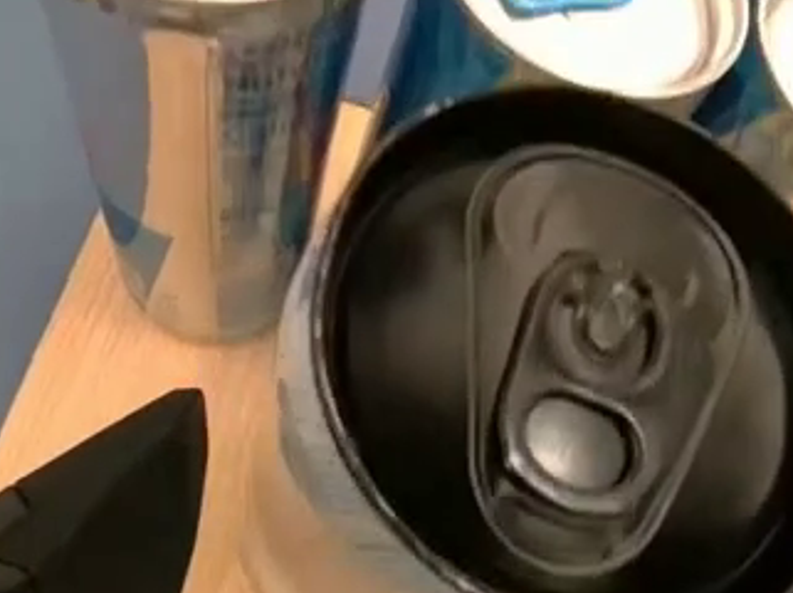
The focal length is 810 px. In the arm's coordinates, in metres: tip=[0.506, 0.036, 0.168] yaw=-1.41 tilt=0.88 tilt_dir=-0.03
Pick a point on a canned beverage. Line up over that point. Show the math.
Canned beverage: at (594, 339)
Spot straight below the gripper: (485, 432)
Offset right in the image ~ 0.000 m
Offset up in the image ~ -0.002 m
Image right, in the arm's axes = (cos(yaw), sin(yaw)) = (cos(-1.41), sin(-1.41)) = (0.160, -0.987)
Image up, in the arm's axes = (-sin(yaw), cos(yaw)) = (0.987, 0.160)
Move = offset right * image right + offset up * image up = 0.000 * (0.160, -0.987) + (-0.002) * (0.987, 0.160) = (-0.002, 0.000) m
Goal = tip + move = (0.506, 0.036) + (-0.002, 0.000) = (0.504, 0.036) m
Distance to move = sqrt((-0.002)**2 + 0.000**2) = 0.002 m
Lined up to begin with (within 0.02 m)? 0.002 < 0.02, so yes
